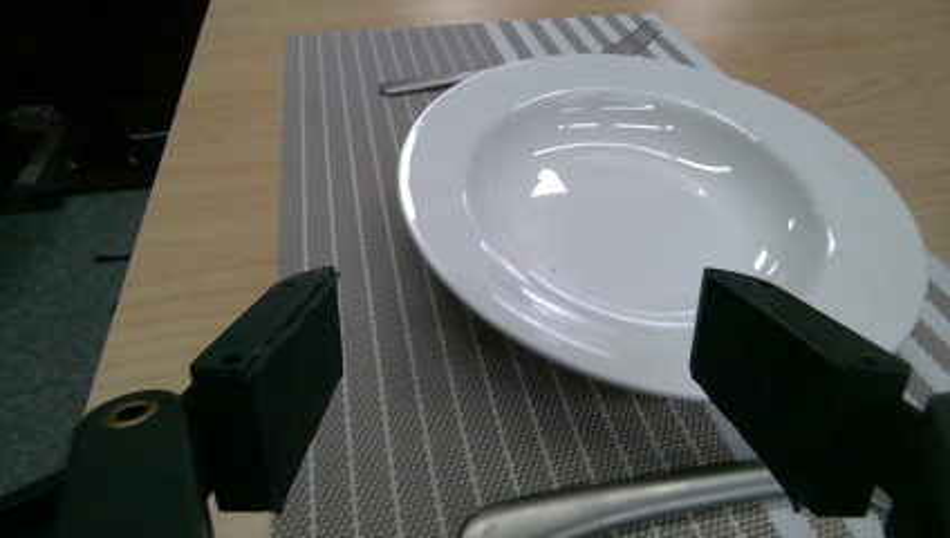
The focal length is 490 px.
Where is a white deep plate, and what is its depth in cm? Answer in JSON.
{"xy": [662, 211], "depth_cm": 23.4}
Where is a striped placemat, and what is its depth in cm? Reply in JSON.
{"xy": [370, 225], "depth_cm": 23.0}
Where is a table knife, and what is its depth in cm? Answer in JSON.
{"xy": [628, 503], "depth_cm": 14.7}
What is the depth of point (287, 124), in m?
0.29
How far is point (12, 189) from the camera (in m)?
1.18
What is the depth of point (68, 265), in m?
1.06
